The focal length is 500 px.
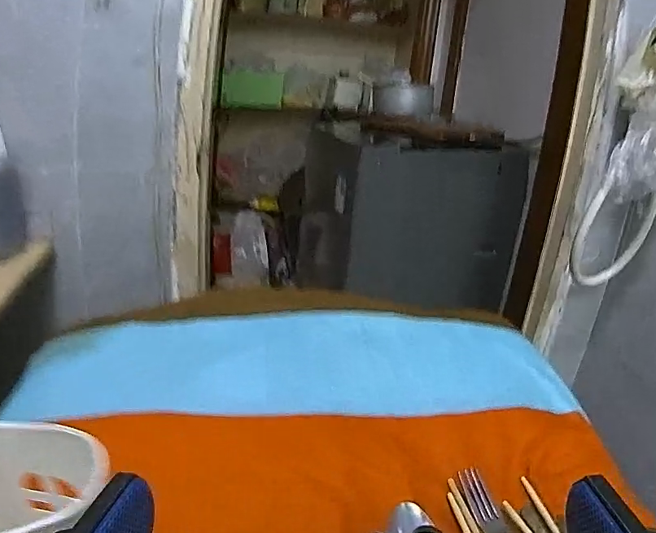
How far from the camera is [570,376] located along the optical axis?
1028mm

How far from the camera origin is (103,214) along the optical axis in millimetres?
744

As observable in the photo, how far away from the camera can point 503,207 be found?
4.279 ft

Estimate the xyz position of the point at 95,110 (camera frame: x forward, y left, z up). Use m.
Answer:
(0.683, 0.354, 0.247)

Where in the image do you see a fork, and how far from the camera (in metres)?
(479, 501), 0.313 metres

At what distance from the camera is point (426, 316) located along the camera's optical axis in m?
0.564

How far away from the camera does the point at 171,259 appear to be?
802 millimetres

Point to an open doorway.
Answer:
(369,94)

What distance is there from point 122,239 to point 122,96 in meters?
0.229

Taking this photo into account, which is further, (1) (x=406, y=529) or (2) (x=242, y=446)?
(2) (x=242, y=446)

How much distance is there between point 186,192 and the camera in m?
0.773

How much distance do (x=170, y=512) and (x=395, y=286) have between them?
1.066m

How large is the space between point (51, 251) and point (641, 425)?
43.95 inches

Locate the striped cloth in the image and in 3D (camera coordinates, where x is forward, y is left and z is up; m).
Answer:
(288, 469), at (0.330, 0.029, -0.141)

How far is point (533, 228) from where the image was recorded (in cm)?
101.2

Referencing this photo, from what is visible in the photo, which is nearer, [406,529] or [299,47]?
[406,529]

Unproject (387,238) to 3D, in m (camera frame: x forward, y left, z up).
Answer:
(1.243, -0.148, 0.072)

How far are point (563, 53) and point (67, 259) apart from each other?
1009mm

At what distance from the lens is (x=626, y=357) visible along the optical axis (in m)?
0.871
